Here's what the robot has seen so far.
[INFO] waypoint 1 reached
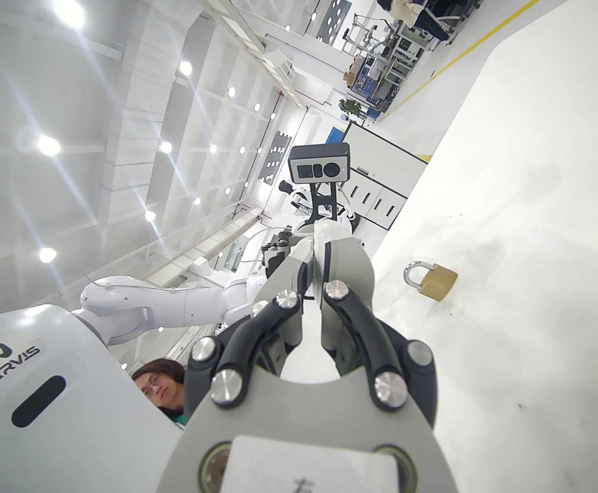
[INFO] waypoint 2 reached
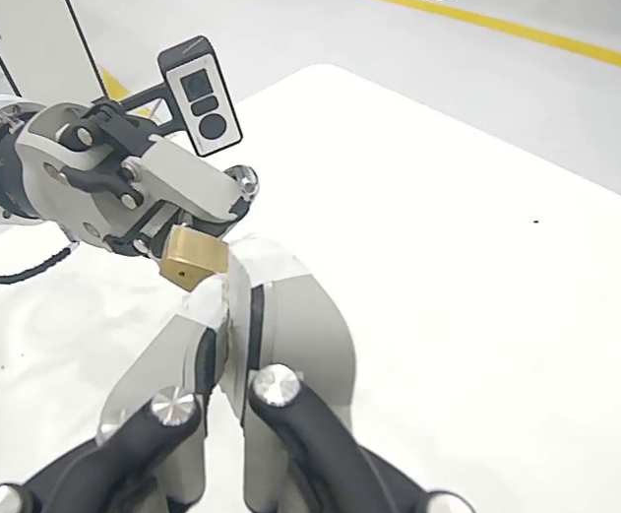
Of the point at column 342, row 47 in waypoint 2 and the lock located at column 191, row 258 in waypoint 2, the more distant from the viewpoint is the point at column 342, row 47 in waypoint 2.
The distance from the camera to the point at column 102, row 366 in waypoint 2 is thirty-seven centimetres.
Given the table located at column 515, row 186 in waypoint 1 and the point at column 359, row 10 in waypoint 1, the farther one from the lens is the point at column 359, row 10 in waypoint 1.
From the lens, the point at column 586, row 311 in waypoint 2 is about thirty-eight centimetres away.
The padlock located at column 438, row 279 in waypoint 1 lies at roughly twenty-nine centimetres from the camera.
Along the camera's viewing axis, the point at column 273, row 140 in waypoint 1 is six hundred forty-one centimetres out.
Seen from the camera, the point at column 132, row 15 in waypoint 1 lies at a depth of two hundred thirty centimetres.
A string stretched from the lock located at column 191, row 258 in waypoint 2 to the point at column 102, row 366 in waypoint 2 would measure twenty-five centimetres.
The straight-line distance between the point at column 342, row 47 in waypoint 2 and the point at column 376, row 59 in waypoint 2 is twenty-four centimetres.
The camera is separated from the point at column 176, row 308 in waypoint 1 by fifty-three centimetres.
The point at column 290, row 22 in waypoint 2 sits two hundred ninety centimetres from the camera.
